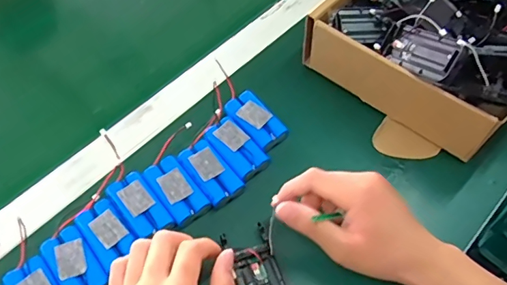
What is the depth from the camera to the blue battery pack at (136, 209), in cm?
43.4
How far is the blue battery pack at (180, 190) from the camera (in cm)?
44.2
